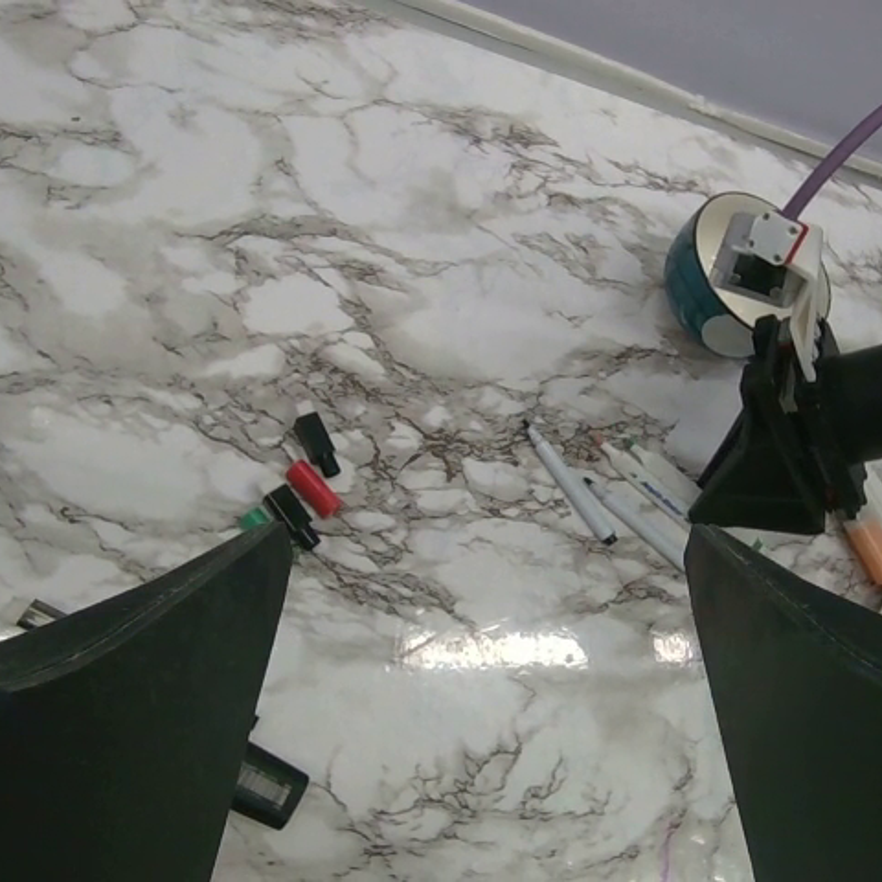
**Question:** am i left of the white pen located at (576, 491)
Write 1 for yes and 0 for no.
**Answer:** 1

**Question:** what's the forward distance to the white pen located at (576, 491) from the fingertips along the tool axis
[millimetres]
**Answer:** Approx. 170 millimetres.

